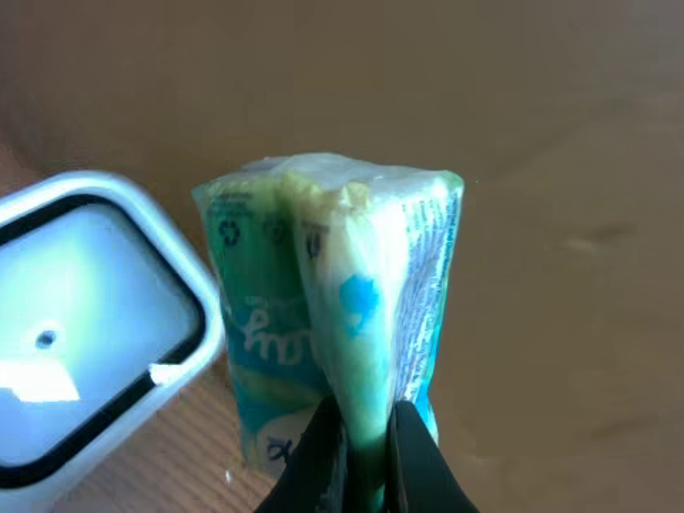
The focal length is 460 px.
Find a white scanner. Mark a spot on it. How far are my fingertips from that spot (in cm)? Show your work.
Where the fingertips would meet: at (379, 424), depth ≈ 9.5 cm
White scanner: at (14, 230), depth ≈ 14.9 cm
Ahead = object depth - fingertip depth = 14.9 - 9.5 = 5.4 cm
Right of the fingertips ≈ -11.9 cm
Down from the fingertips ≈ -4.3 cm
Straight-line distance = √(ahead² + right² + down²) = √(5.4² + (-11.9)² + (-4.3)²) = 13.8 cm
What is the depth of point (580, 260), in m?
0.19
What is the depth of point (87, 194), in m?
0.17
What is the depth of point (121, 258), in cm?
16.7
